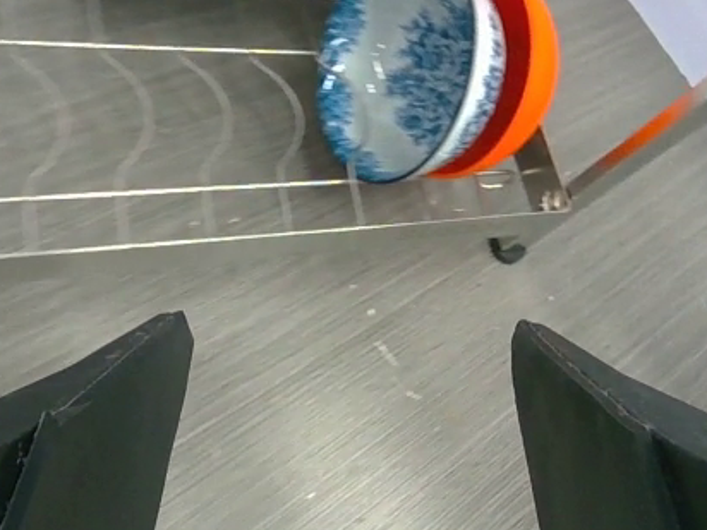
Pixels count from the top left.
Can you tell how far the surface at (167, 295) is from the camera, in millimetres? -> 339 millimetres
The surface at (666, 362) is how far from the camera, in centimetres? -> 44 centimetres
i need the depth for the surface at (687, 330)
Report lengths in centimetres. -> 46 centimetres
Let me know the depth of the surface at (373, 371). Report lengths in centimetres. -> 36 centimetres
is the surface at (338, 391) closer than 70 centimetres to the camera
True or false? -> True
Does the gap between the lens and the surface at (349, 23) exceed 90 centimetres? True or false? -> False
